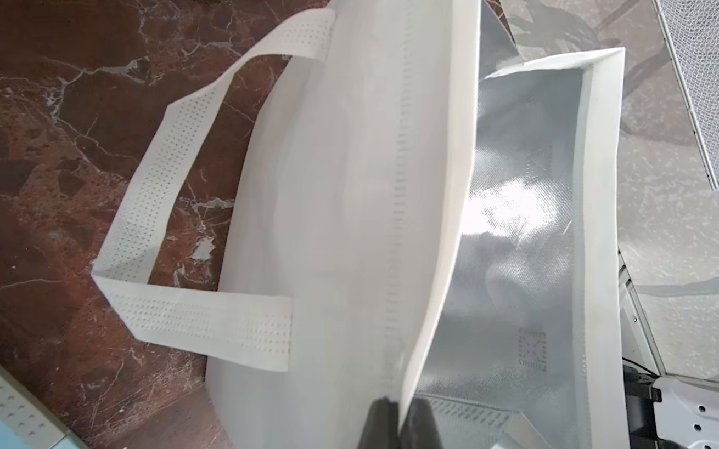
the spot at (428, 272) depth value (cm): 9.4
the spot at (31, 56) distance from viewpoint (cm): 29.2
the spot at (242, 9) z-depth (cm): 37.1
